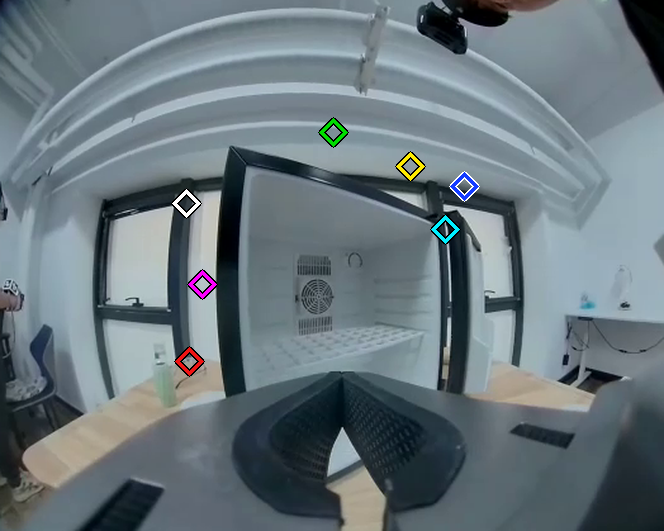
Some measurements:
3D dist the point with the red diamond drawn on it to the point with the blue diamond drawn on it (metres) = 1.94
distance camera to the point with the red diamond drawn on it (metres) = 0.63
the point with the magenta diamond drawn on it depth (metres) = 1.05
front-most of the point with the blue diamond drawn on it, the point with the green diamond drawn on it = point with the green diamond drawn on it
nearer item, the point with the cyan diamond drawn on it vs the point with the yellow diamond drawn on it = point with the cyan diamond drawn on it
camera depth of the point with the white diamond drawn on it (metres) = 1.04
